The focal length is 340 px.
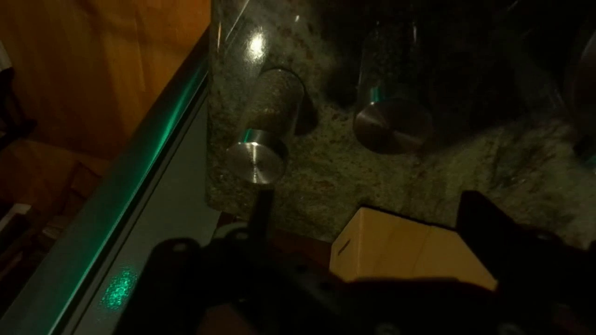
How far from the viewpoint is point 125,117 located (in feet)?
5.41

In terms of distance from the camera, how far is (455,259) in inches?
15.20

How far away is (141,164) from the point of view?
0.53 meters

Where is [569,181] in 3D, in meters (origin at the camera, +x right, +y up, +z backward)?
(0.254, -0.012, -0.323)

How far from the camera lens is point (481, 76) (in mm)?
257

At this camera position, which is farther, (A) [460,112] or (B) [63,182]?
(B) [63,182]

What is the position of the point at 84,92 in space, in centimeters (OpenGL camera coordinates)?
(-99.3, 35.1, -156.9)

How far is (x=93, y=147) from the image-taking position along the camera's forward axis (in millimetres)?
1860

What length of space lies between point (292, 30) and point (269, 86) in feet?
0.15

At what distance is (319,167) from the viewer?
367 mm

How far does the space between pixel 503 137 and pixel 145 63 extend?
1427 millimetres

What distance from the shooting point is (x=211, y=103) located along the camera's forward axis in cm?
32.8

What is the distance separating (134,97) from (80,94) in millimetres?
265

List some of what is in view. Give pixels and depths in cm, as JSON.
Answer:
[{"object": "knife block", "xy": [400, 246], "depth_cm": 38.1}, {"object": "counter", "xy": [321, 163], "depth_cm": 36.1}, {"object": "jar", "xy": [268, 119], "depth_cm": 24.5}]

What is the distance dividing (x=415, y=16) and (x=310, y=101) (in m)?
0.11

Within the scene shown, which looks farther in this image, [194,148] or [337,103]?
[194,148]

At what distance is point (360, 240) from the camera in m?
0.38
